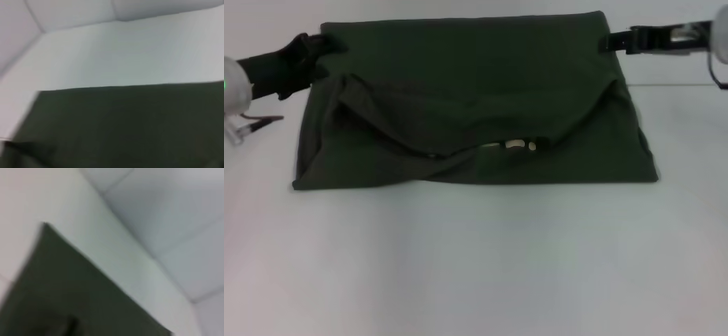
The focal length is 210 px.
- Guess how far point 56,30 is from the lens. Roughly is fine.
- approx. 39 inches
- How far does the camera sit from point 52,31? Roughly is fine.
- approx. 39 inches
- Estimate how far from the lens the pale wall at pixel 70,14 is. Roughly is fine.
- approx. 36 inches
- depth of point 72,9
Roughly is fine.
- approx. 35 inches
